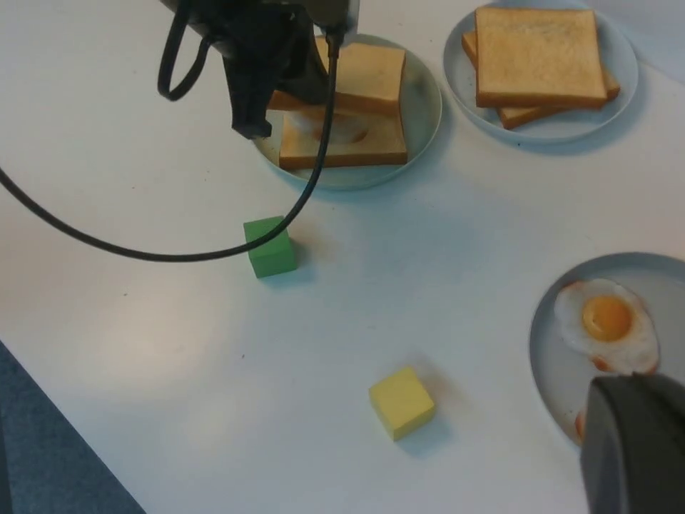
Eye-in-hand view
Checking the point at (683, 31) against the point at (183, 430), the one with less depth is the point at (183, 430).
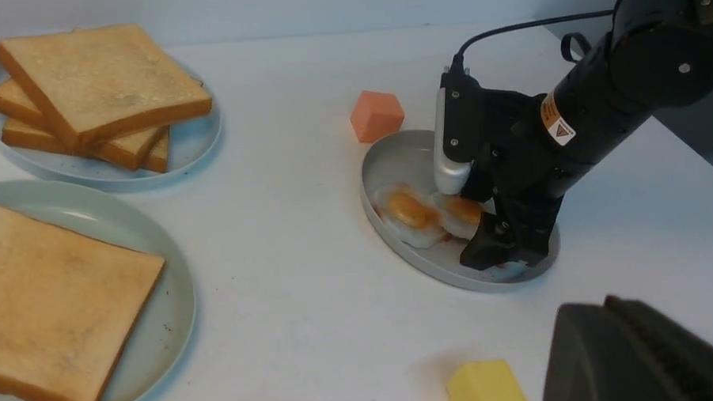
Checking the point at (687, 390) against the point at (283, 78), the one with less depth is the point at (687, 390).
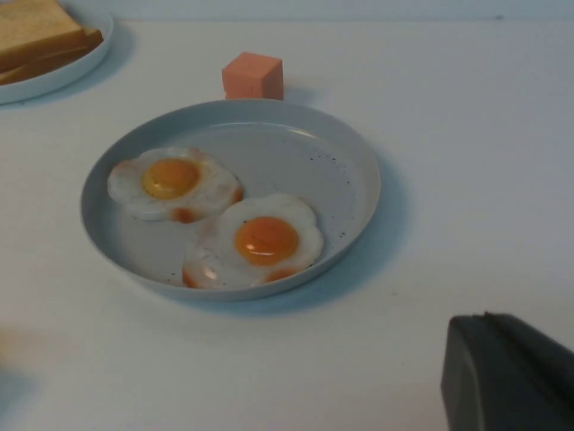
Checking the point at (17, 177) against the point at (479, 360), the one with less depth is the point at (479, 360).
